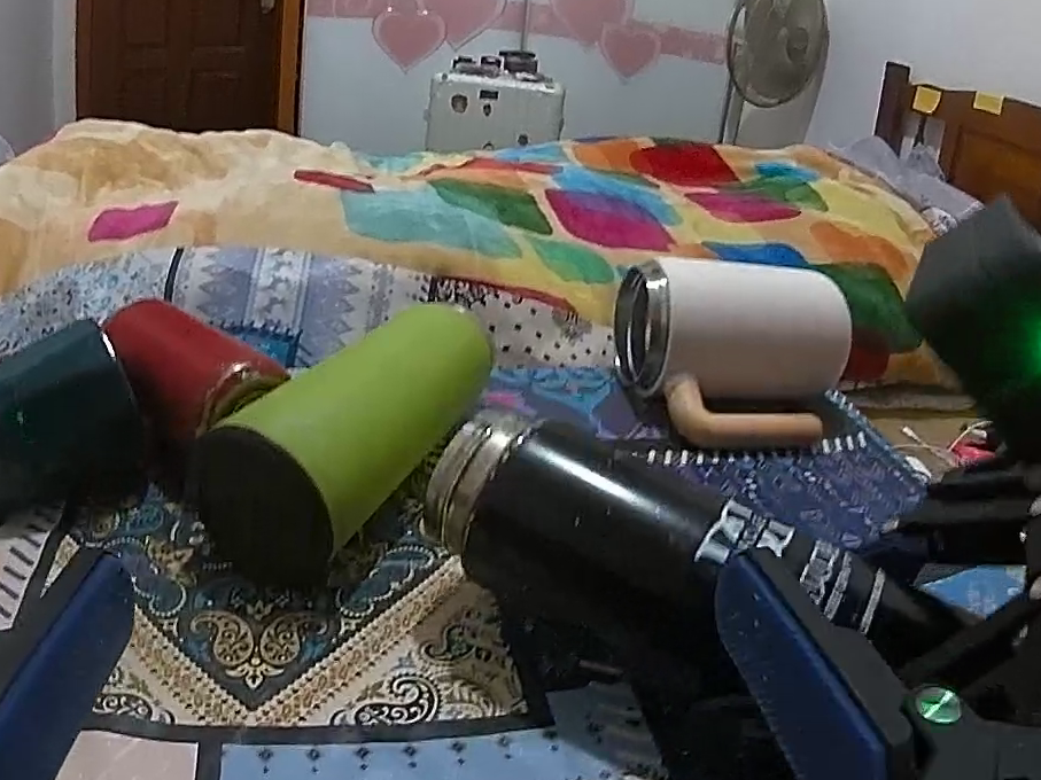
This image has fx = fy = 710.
If this photo were placed immediately to the left of another photo, would the green cup at (301, 465) be closer to the join than to this photo's outer edge?
A) no
B) yes
Answer: A
A crop window starts centred on the image; to move it farther from the green cup at (301, 465), should it slide right or left?
A) left
B) right
Answer: B
Suppose the red cup at (193, 376) gets bumped rightward in the photo. Does that move it toward the centre?
A) yes
B) no
Answer: A
